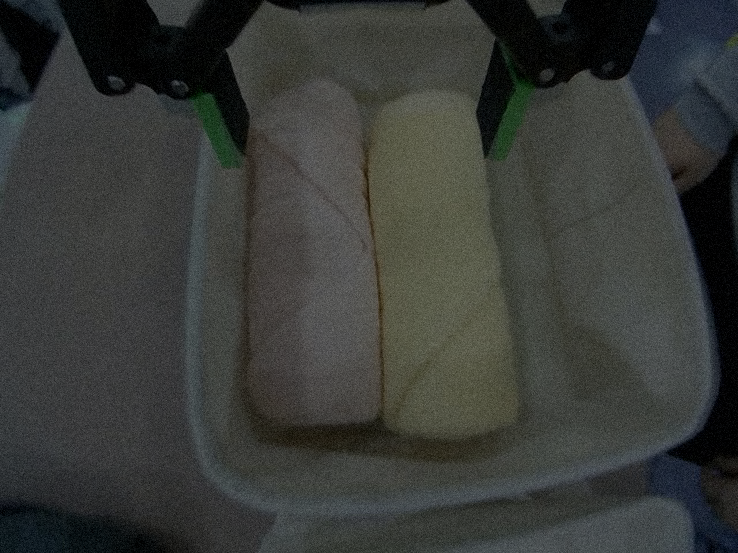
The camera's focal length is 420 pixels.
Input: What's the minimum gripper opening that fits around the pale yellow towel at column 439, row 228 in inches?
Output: 2.8 inches
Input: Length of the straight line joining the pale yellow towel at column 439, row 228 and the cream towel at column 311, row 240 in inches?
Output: 2.8 inches
